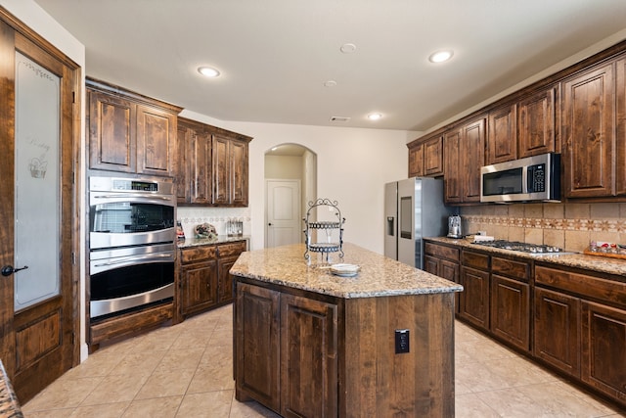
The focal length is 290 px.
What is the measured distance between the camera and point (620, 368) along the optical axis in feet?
5.89

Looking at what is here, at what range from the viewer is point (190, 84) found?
10.3 ft

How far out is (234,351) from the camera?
189 cm

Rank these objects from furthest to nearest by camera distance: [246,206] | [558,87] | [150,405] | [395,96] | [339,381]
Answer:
[246,206], [395,96], [558,87], [150,405], [339,381]

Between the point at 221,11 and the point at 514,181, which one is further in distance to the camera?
the point at 514,181

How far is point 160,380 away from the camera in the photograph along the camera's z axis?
2.17m

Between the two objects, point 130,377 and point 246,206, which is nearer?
point 130,377

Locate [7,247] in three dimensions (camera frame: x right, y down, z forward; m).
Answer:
(-1.85, 0.23, 1.73)

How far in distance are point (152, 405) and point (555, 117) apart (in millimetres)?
3830

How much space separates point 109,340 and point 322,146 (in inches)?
145

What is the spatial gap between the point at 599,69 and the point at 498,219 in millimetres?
1780

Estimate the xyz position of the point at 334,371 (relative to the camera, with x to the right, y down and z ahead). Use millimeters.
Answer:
(107, 824, 1451)

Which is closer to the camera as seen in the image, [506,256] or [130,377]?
[130,377]

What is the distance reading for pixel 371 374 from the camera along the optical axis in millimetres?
1433

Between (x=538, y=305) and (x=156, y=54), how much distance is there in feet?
12.7

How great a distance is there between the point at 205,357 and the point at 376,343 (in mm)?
1770

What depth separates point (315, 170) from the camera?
15.9 feet

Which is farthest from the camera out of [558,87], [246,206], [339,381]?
[246,206]

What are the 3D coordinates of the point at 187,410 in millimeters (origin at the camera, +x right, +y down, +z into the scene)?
(-811, 1300, 1845)

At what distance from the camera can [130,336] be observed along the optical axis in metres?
2.88

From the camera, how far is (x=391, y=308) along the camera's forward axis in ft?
4.77

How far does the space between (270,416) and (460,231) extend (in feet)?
10.4

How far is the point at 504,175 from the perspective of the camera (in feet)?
9.75
